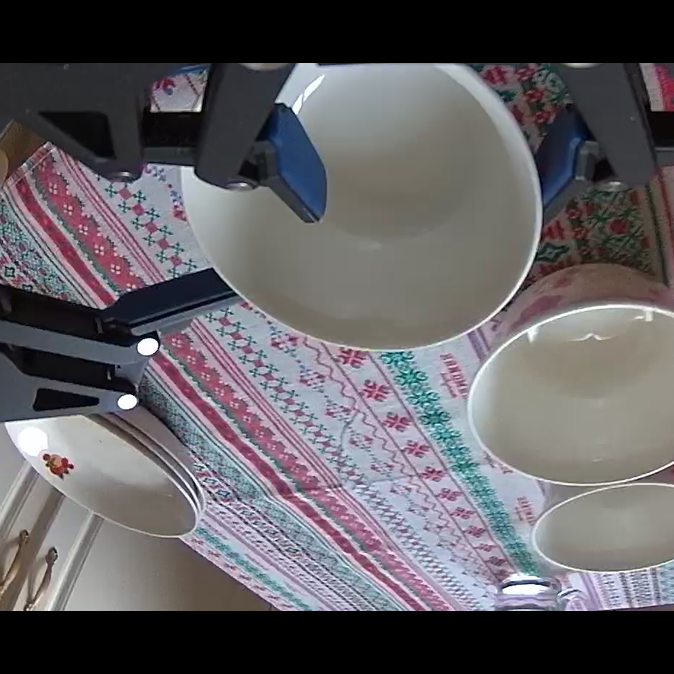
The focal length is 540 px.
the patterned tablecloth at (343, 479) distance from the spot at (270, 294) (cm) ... 23.1
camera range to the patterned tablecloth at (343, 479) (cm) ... 38.0
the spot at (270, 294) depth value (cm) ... 18.2
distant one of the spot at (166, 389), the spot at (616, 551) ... spot at (166, 389)
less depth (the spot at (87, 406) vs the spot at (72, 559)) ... spot at (87, 406)
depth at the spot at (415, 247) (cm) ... 18.0
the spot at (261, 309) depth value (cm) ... 18.1
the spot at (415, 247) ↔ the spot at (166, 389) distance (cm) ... 24.0
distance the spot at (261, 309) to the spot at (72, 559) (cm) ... 93.6
